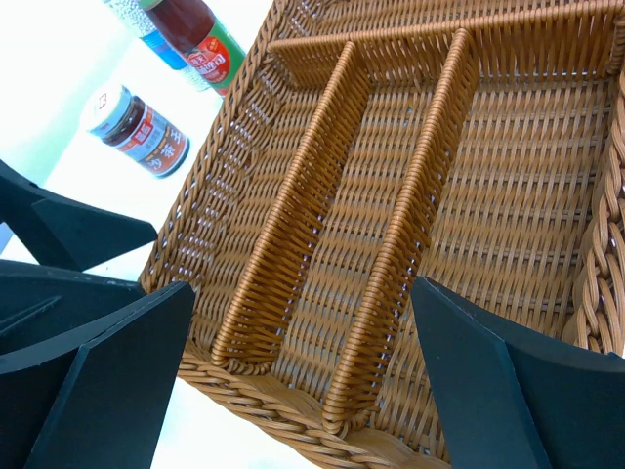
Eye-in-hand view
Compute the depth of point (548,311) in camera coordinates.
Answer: around 20 centimeters
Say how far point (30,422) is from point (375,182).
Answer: around 26 centimeters
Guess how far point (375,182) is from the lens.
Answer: around 29 centimeters
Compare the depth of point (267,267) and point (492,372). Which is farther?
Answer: point (267,267)
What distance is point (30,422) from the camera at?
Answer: around 7 centimeters
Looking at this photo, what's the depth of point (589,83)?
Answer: around 24 centimeters
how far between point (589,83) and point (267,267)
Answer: around 24 centimeters
